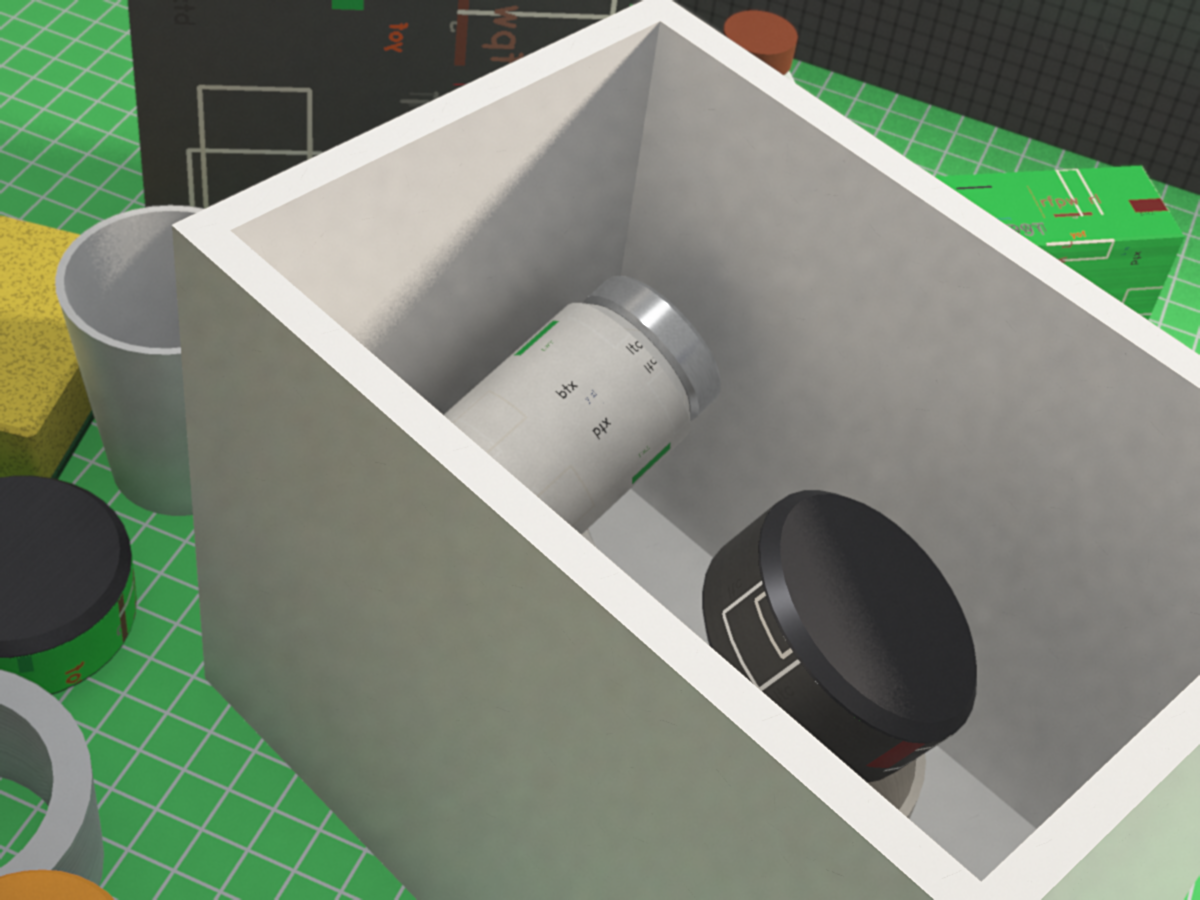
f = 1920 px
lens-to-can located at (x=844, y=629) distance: 55 centimetres.
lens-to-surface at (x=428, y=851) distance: 63 centimetres.
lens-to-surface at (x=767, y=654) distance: 54 centimetres.
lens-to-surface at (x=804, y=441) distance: 69 centimetres.
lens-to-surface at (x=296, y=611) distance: 62 centimetres.
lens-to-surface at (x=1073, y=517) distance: 61 centimetres.
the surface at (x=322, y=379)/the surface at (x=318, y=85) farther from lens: The surface at (x=318, y=85).
